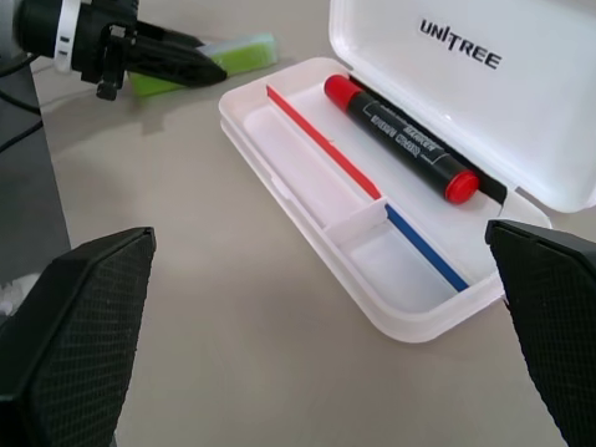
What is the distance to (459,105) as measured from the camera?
0.814 ft

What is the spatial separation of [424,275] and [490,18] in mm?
118

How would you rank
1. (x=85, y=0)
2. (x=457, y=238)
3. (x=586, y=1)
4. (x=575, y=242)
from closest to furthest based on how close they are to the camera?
(x=575, y=242) < (x=586, y=1) < (x=457, y=238) < (x=85, y=0)

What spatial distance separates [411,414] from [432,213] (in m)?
0.10

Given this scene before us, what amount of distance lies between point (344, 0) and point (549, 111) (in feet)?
0.51

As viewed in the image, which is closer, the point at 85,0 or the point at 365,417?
the point at 365,417

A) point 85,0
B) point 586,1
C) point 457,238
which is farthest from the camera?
point 85,0

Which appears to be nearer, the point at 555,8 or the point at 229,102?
the point at 555,8

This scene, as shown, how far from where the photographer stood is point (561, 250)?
0.260 ft

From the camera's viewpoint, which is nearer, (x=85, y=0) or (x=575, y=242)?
(x=575, y=242)

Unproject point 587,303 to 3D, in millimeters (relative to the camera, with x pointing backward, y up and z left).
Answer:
(-72, -11, -42)

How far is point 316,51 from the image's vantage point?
379 mm

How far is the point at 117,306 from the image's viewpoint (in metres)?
0.08

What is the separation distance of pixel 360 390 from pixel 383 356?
17mm

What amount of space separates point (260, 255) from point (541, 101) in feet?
0.48

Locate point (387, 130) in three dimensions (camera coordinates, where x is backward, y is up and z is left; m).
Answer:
(-0.266, 0.051, -0.049)

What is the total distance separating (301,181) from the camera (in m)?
0.27

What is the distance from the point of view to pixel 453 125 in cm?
25.5

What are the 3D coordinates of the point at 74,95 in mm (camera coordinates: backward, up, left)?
(-390, 105, 183)

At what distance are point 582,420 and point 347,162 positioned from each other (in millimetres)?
193

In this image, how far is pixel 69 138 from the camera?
34.6 centimetres

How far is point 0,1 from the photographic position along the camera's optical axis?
0.30 meters

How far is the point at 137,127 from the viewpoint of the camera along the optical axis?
0.34 metres
